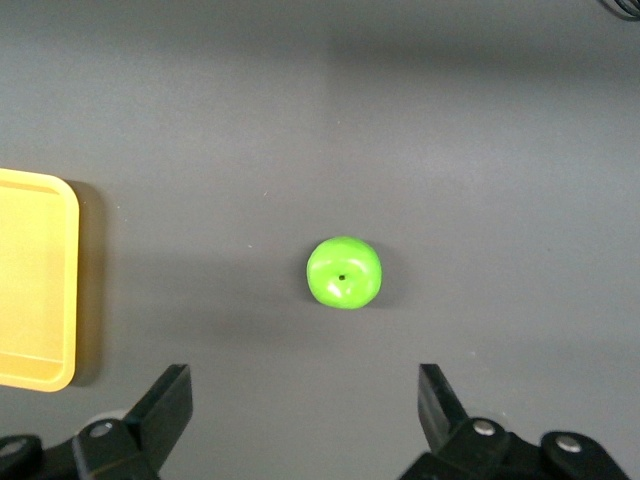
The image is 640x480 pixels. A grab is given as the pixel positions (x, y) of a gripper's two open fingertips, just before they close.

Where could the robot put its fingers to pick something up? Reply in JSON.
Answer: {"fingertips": [[301, 266], [387, 272]]}

